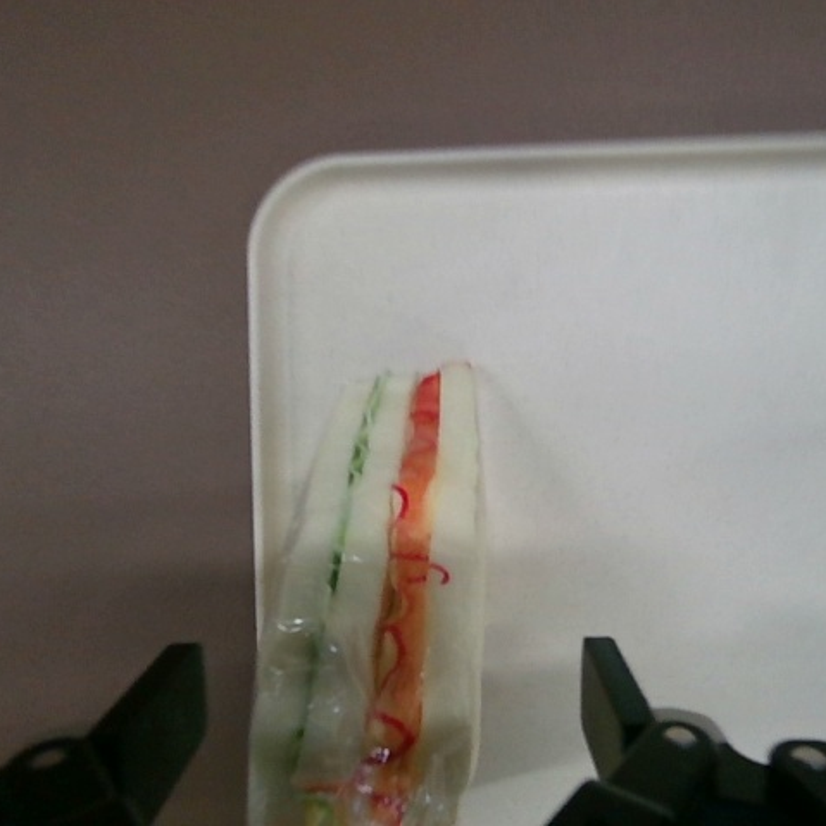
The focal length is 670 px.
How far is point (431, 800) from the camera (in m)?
0.145
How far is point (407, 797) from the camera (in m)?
0.142
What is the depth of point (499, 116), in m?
0.242
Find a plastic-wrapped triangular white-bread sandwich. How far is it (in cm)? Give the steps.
Location: (378, 604)
Endpoints: (272, 591), (484, 600)
Apparent size = sqrt((484 - 272)**2 + (600 - 591)**2) = 212 px
Actual size ~ 5.7 cm
Depth = focal length * actual size / apparent size = 670 * 5.7 / 212 = 18.0 cm
